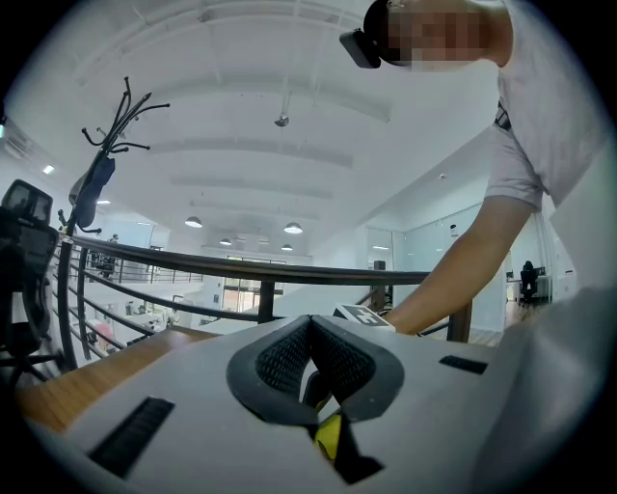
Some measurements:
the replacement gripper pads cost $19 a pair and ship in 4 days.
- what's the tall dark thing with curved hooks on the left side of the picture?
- it's a coat stand with something dark hanging on it.
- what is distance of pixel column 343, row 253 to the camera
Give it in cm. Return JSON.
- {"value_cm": 487}
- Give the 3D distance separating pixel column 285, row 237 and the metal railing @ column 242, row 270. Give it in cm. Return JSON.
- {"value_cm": 701}
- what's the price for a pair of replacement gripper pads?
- $19 a pair
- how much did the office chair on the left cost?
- can't tell from the photo
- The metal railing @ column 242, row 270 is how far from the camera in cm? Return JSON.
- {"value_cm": 57}
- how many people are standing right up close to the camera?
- just one
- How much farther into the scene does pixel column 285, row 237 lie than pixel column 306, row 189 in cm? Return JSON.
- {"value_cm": 254}
